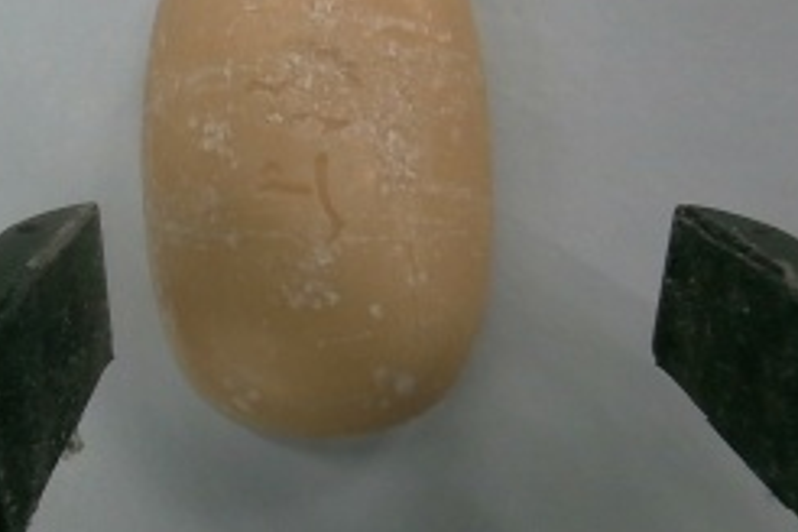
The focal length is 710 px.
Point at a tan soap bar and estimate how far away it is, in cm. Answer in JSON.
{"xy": [316, 160], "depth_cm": 10.7}
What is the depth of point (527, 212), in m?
0.128
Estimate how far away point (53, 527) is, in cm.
13.4
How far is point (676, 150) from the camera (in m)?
0.126
